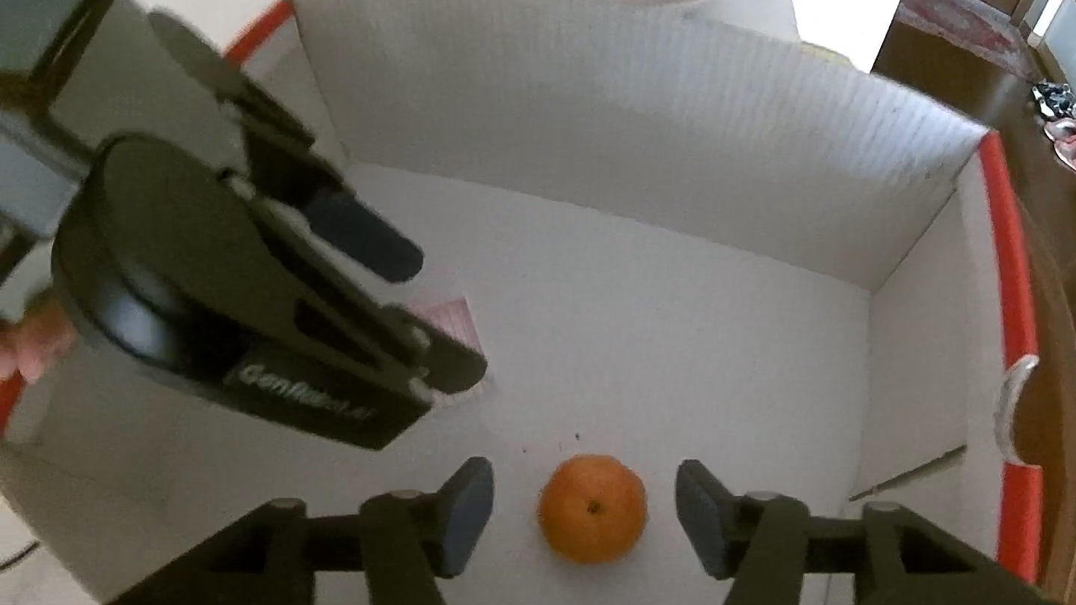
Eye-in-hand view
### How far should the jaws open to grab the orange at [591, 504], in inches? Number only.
1.3

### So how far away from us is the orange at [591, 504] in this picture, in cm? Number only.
16.6

